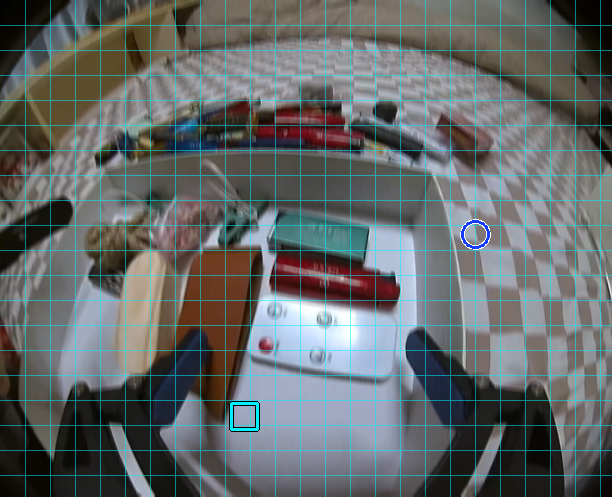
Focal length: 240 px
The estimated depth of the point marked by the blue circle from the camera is 16 cm.
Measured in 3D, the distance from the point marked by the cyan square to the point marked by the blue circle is 22 cm.
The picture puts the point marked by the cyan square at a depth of 11 cm.
